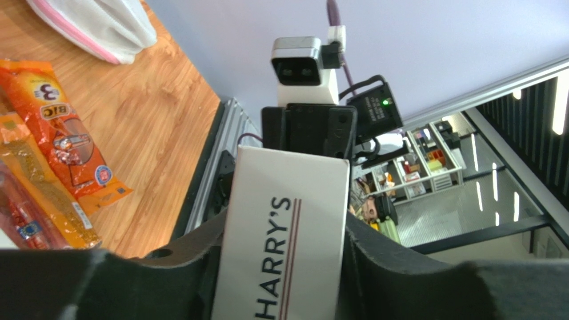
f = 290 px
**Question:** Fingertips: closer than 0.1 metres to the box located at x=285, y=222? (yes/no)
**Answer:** yes

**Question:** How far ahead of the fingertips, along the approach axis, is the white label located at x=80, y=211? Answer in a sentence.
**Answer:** Along where the gripper points, the separation between its tips and the white label located at x=80, y=211 is 0.068 metres.

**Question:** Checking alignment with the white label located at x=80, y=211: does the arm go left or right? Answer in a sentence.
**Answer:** To grasp the white label located at x=80, y=211, the jaws have to slide left.

